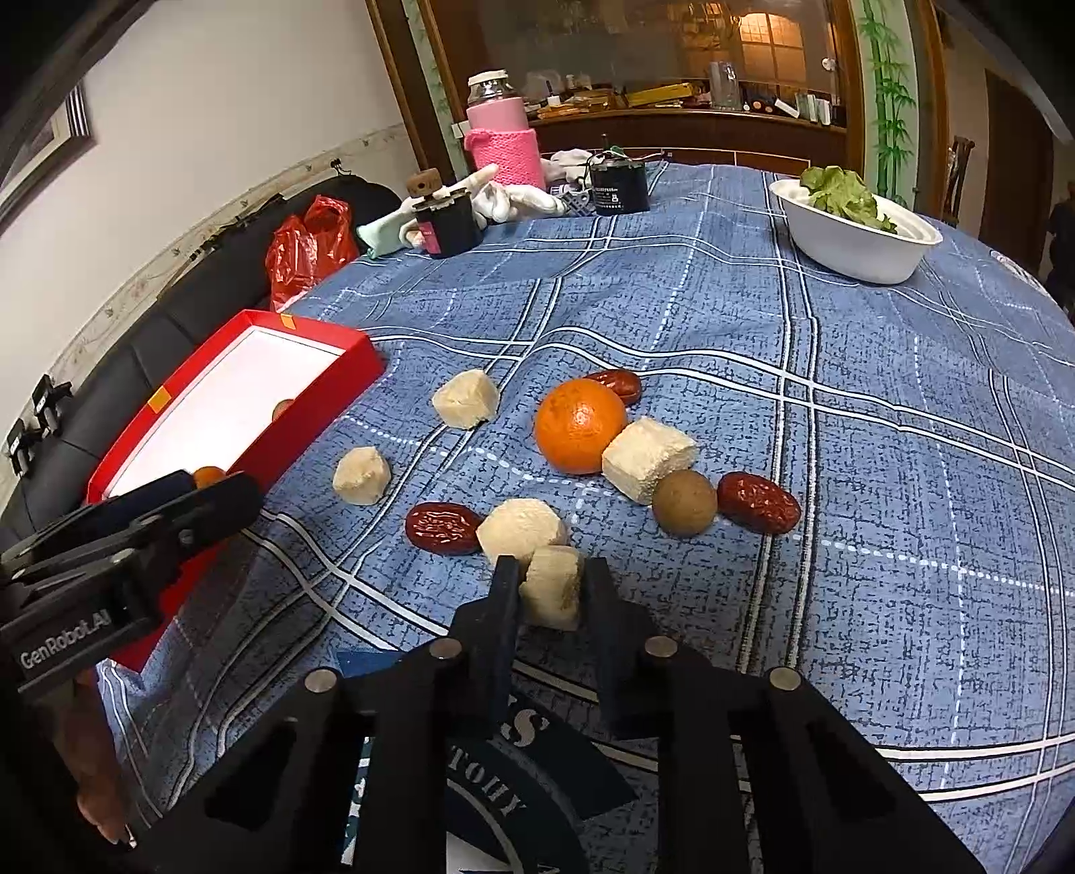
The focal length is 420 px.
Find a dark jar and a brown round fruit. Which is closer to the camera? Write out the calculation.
Dark jar: pixel (447, 222), depth ≈ 33.5 cm
Brown round fruit: pixel (684, 503), depth ≈ 12.5 cm
Depths: 12.5 < 33.5
Closer: brown round fruit
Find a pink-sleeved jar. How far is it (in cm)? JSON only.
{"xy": [502, 142], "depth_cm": 36.3}
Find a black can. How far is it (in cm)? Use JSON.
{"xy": [619, 182], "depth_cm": 33.3}
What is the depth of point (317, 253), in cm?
71.9
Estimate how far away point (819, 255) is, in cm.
23.2
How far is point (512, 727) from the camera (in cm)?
10.3
